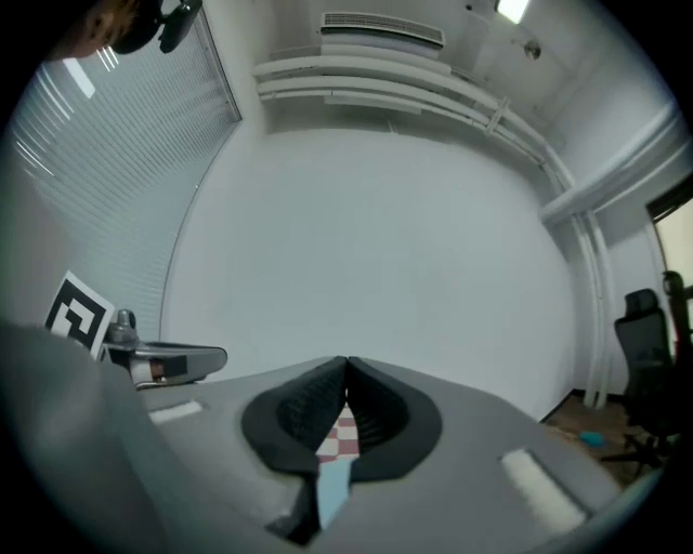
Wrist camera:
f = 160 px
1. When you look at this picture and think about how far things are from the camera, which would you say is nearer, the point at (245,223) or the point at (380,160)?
the point at (245,223)
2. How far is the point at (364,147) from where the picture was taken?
about 98.0 centimeters
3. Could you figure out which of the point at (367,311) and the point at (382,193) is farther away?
the point at (382,193)
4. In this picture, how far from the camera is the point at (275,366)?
about 64.6 centimeters
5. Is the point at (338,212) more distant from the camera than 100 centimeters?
nope
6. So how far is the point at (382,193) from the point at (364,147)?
about 45.1 centimeters
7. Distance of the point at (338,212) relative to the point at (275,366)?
about 81.3 centimeters
